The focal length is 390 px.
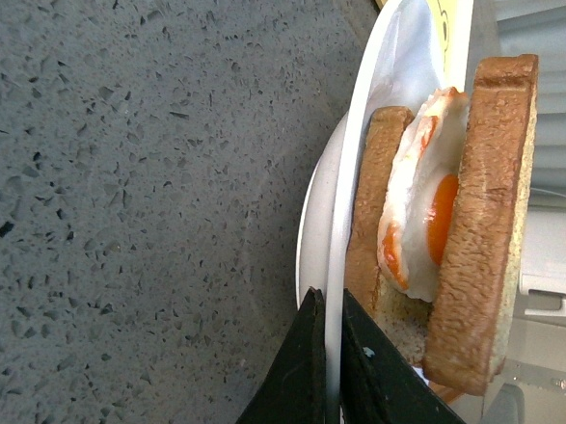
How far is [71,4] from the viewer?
8.3 cm

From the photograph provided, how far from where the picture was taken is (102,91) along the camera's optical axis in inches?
3.50

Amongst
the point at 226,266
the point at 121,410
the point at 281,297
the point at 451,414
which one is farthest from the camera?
the point at 281,297

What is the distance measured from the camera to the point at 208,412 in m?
0.119

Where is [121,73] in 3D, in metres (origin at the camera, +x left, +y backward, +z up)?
(0.038, -0.092, 0.033)

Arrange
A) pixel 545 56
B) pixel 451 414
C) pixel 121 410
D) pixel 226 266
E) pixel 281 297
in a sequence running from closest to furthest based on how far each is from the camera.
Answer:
1. pixel 451 414
2. pixel 121 410
3. pixel 226 266
4. pixel 281 297
5. pixel 545 56

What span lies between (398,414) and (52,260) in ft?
0.243

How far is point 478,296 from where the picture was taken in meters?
0.108

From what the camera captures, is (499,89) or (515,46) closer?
(499,89)

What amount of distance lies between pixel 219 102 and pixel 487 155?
3.32 inches

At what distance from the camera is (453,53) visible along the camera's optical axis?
344mm

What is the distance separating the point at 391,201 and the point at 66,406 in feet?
0.340

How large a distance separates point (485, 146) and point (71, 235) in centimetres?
11.8

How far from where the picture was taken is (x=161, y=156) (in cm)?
10.2

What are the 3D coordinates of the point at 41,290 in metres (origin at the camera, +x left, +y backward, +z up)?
(0.050, -0.080, -0.016)

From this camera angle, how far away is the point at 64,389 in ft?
0.272

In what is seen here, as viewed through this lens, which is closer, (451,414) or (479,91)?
(451,414)

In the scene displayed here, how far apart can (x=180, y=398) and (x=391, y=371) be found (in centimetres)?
6.9

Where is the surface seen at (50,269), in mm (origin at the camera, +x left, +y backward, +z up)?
(49, -81, -12)

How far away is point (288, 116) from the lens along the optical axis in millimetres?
146

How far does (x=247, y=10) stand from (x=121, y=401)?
0.396 ft

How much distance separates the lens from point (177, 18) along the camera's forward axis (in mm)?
105
